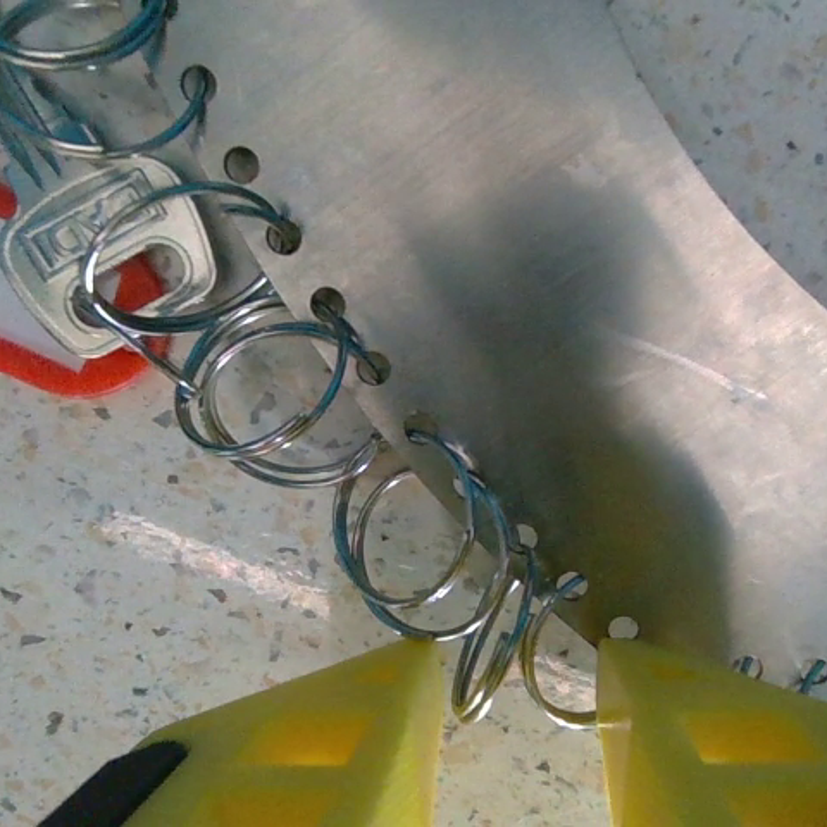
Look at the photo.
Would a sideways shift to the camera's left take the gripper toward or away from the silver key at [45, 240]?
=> toward
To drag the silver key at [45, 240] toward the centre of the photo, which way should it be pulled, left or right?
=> right
